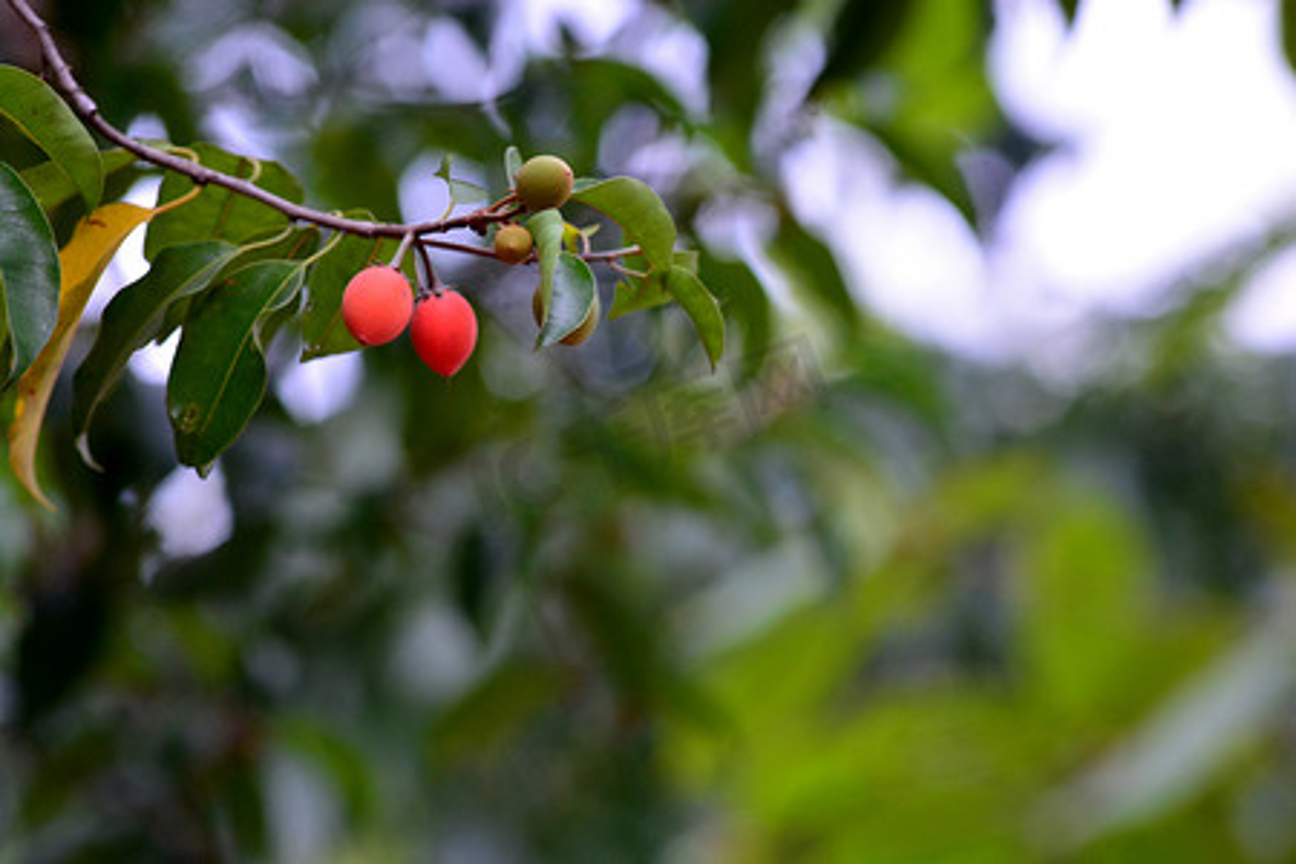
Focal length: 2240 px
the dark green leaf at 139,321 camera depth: 41.4 cm
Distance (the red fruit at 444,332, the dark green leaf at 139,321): 5.9 cm
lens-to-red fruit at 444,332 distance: 40.2 cm
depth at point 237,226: 43.6 cm
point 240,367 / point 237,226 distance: 4.2 cm
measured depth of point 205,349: 40.6 cm
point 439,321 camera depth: 40.2 cm
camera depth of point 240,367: 40.6 cm
